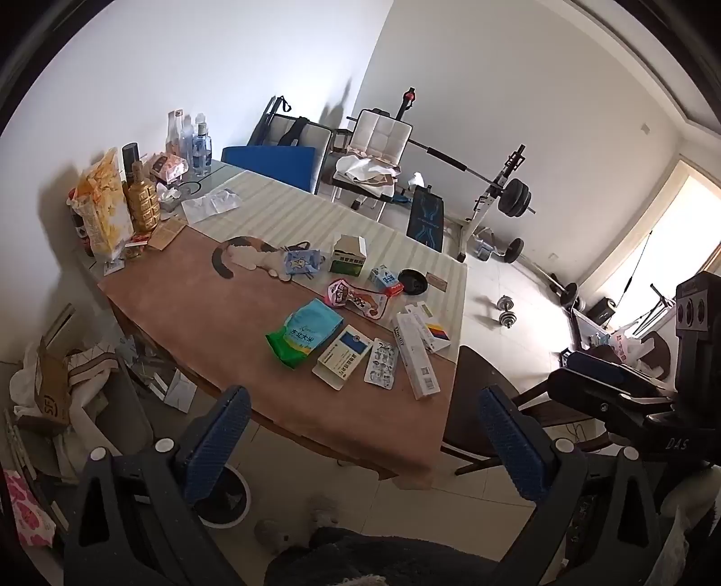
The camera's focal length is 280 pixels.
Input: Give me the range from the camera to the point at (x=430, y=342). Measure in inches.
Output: 26.8 in
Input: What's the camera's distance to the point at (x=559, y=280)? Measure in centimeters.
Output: 284.1 cm
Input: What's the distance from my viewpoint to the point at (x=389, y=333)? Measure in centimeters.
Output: 67.5 cm
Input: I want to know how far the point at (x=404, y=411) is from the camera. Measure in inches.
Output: 22.0 in
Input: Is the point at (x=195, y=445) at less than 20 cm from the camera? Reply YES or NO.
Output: YES
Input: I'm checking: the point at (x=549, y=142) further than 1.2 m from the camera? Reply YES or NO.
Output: YES
